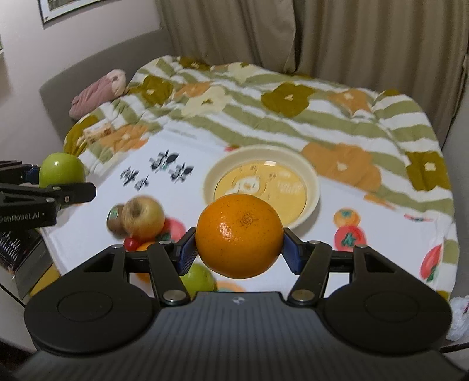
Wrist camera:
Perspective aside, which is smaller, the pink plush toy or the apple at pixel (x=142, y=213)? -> the apple
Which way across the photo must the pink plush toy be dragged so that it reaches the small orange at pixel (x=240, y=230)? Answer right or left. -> right
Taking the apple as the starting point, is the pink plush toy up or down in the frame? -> up
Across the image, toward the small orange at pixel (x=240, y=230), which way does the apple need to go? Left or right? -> right
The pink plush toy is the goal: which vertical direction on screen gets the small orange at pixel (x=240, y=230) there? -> up
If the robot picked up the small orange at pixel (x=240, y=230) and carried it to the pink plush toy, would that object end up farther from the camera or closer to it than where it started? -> farther
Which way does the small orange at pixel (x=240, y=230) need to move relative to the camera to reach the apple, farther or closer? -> farther
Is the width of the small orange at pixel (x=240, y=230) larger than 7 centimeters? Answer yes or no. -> no
